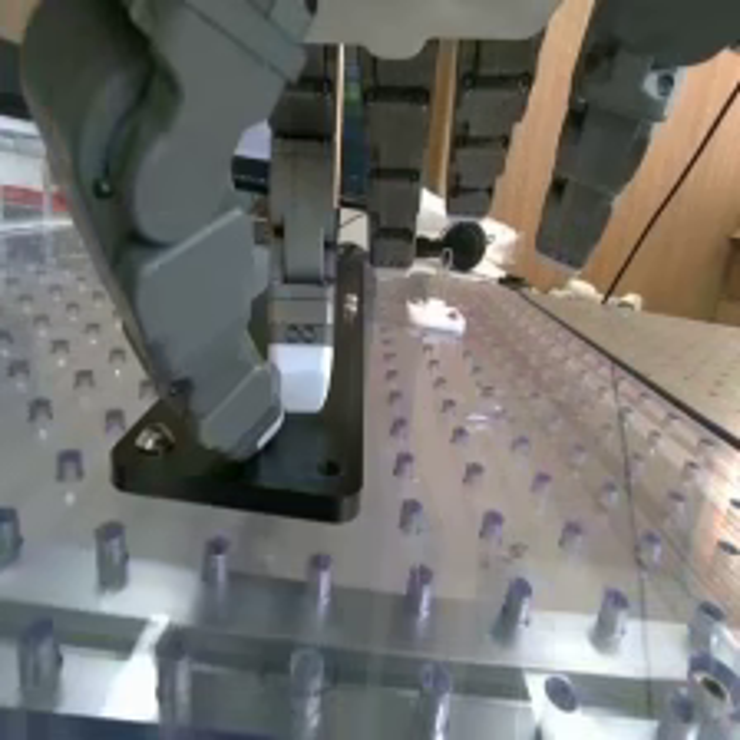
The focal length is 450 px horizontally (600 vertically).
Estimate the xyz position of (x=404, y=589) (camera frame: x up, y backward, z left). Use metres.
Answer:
(-0.040, -0.107, -0.007)

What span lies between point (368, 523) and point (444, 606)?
30 millimetres

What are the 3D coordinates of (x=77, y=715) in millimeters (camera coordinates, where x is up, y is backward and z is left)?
(-43, -74, 49)

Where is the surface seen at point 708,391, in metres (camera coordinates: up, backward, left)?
(-0.011, -0.299, -0.222)

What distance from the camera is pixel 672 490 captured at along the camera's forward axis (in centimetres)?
16.8

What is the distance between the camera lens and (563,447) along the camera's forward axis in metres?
0.19

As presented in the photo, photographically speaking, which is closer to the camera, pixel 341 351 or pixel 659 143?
pixel 341 351

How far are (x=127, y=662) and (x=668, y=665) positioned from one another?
0.11 metres

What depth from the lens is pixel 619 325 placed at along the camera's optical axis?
1.499 feet

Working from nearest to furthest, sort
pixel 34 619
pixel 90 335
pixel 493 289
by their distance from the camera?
pixel 34 619, pixel 90 335, pixel 493 289

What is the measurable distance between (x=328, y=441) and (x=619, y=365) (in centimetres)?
26.2

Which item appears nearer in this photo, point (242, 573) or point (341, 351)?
point (242, 573)

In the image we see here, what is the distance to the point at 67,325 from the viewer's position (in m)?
0.22

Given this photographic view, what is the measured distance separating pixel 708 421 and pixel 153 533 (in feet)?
0.90

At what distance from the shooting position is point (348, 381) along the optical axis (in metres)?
0.19

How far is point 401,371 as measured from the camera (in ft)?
0.77

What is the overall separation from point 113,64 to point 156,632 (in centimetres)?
7.6

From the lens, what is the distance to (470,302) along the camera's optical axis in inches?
16.85

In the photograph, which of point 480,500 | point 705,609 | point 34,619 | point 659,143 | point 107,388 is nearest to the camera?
point 34,619

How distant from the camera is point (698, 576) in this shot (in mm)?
127

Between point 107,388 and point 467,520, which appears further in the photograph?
point 107,388

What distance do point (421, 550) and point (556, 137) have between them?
285.2 cm

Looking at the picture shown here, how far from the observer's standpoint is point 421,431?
0.592 ft
